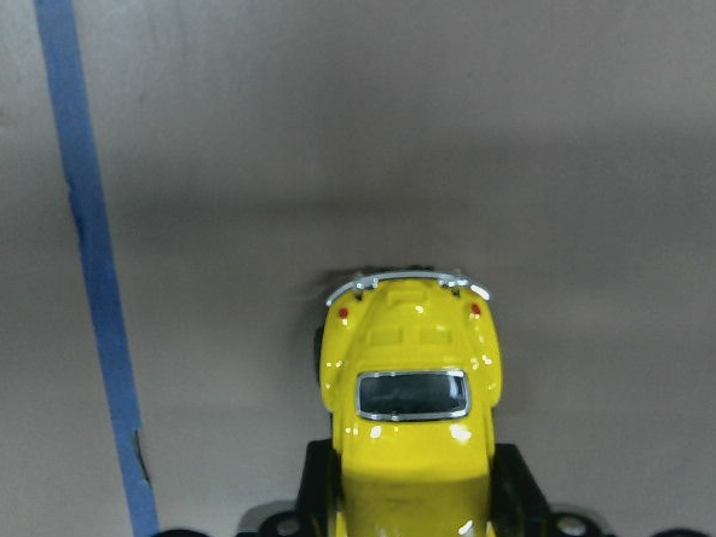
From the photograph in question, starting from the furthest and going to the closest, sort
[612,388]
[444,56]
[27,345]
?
[27,345]
[612,388]
[444,56]

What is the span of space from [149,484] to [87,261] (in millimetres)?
80

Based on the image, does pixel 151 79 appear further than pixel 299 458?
No

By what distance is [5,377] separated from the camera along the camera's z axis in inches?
7.26

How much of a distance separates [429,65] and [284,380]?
0.323ft

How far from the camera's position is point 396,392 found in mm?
135

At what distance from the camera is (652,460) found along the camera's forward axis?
0.535 ft

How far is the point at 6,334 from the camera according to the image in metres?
0.179

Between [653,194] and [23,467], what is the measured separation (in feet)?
0.715

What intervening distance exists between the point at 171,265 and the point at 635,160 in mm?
128

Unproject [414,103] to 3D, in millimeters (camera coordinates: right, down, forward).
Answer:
(14, -41, 139)

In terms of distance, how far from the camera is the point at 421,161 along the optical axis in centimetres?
14.4

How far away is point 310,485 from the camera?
0.408ft

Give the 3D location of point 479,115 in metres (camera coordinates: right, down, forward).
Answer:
(0.030, -0.038, 0.138)

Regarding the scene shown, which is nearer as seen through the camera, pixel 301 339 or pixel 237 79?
pixel 237 79

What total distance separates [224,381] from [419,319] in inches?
2.71

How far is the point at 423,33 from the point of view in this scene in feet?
0.439

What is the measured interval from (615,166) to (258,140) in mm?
91

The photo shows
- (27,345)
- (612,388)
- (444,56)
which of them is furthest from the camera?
(27,345)

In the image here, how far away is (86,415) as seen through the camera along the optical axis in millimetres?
185

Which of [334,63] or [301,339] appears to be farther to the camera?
[301,339]

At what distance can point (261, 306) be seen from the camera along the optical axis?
0.536 ft

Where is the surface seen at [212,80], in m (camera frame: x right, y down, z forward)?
(-0.037, -0.048, 0.144)
